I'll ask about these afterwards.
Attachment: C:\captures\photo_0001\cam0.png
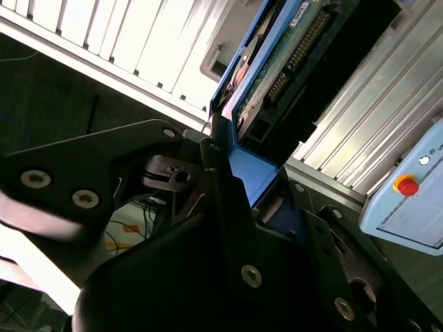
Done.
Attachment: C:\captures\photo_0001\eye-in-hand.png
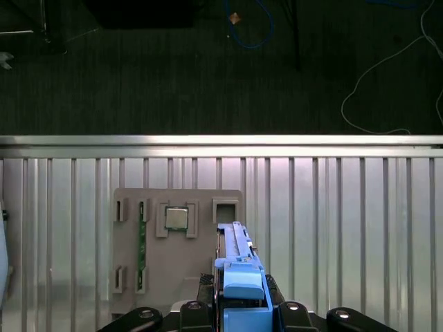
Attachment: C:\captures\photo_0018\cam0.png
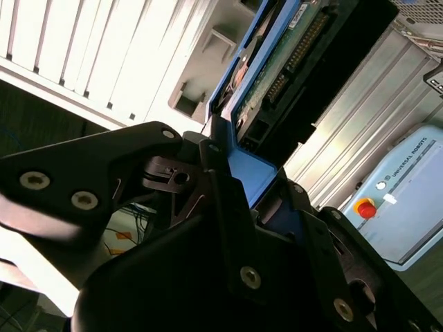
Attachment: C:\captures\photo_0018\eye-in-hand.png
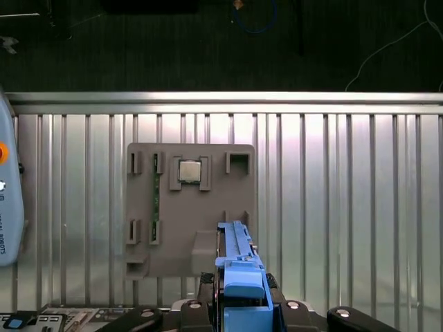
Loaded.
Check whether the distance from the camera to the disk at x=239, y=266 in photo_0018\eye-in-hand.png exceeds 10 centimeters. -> yes
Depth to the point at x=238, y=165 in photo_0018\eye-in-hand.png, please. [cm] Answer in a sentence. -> From the look of it, the point at x=238, y=165 in photo_0018\eye-in-hand.png is 44.6 centimeters from the camera.
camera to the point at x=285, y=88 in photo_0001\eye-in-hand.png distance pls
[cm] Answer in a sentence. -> The distance from the camera to the point at x=285, y=88 in photo_0001\eye-in-hand.png comes out to 128.2 centimeters.
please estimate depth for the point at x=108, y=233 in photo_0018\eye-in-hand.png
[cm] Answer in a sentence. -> Measured from the camera, the point at x=108, y=233 in photo_0018\eye-in-hand.png is 44.8 centimeters away.
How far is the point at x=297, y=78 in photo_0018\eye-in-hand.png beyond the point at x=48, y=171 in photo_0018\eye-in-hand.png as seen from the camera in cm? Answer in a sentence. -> Depth-wise, the point at x=297, y=78 in photo_0018\eye-in-hand.png exceeds the point at x=48, y=171 in photo_0018\eye-in-hand.png by 84.2 centimeters.
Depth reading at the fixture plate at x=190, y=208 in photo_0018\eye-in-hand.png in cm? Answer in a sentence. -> The camera sees the fixture plate at x=190, y=208 in photo_0018\eye-in-hand.png at a depth of 44.3 centimeters.
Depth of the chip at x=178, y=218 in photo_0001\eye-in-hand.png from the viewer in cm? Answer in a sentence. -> The photo places the chip at x=178, y=218 in photo_0001\eye-in-hand.png at a depth of 42.6 centimeters.
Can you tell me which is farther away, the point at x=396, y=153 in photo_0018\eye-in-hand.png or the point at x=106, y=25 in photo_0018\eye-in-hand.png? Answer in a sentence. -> Seen from the camera, of the point at x=396, y=153 in photo_0018\eye-in-hand.png and the point at x=106, y=25 in photo_0018\eye-in-hand.png the further one is the point at x=106, y=25 in photo_0018\eye-in-hand.png.
